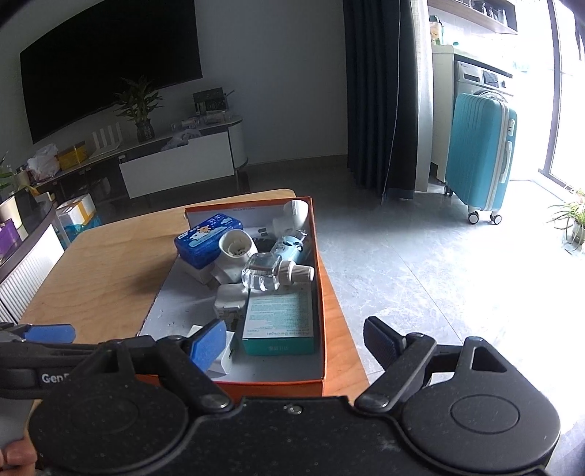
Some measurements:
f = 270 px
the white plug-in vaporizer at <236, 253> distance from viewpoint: 0.328 metres
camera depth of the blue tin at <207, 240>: 0.323 metres
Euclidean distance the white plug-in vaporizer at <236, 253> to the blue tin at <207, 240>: 0.040 metres
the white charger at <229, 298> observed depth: 0.273 metres
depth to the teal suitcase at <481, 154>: 0.879 metres
